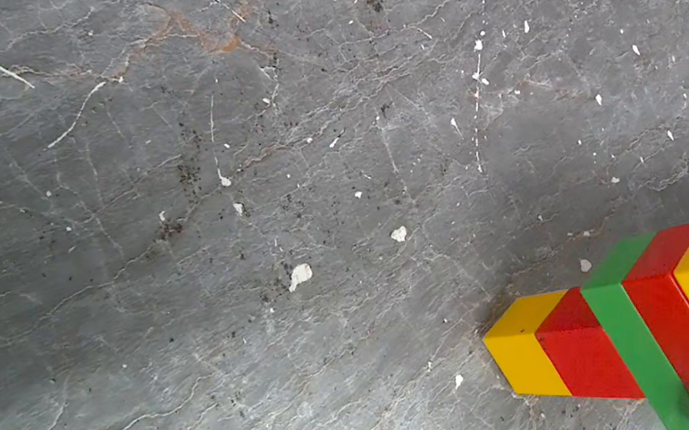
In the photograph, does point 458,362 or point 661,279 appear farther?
point 458,362

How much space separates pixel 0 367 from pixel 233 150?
0.112 meters

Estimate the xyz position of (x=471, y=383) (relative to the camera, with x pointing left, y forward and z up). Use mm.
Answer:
(-63, 256, -77)

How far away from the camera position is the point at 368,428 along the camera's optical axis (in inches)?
9.46

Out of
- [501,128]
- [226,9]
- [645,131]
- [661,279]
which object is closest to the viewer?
[661,279]

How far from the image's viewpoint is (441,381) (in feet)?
0.829

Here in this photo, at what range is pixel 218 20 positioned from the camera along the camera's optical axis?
25.2cm

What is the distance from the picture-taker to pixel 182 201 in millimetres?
235

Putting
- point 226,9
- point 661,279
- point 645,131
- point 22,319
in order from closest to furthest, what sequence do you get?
point 661,279, point 22,319, point 226,9, point 645,131

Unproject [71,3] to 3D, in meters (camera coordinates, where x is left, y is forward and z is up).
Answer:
(0.111, 0.237, 0.083)

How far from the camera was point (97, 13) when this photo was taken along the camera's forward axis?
0.238m

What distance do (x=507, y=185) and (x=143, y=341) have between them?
7.33 inches

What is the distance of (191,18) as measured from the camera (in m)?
0.249

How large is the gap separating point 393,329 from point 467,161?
9.1cm

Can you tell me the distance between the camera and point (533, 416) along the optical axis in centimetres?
26.2

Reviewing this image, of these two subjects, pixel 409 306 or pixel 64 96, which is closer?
pixel 64 96

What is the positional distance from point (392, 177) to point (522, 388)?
115 mm

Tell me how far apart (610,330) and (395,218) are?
0.360 ft

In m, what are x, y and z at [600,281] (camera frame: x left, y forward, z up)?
(-0.093, 0.183, -0.022)

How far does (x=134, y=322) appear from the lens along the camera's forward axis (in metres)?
0.223

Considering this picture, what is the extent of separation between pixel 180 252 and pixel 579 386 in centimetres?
17.5

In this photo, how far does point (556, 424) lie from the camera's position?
0.869 ft
